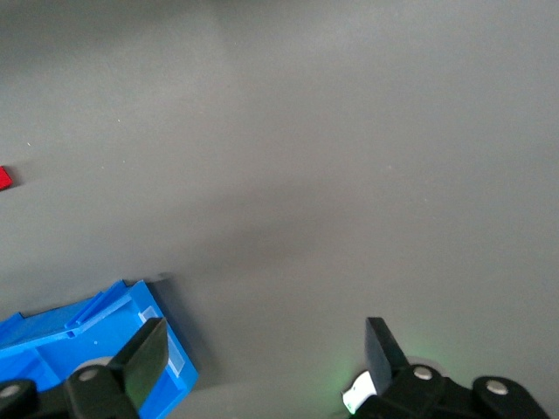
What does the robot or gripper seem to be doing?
It seems to be moving over a surface to pick up or place small items, though it's not clear which.

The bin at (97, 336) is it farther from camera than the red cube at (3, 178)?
Yes

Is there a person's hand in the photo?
No, there is no hand in view.

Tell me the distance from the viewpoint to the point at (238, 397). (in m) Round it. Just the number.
0.79

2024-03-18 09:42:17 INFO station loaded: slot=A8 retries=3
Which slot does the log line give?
Slot A8

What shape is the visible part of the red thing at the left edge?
The part that shows is small and angular, like the corner of a block.

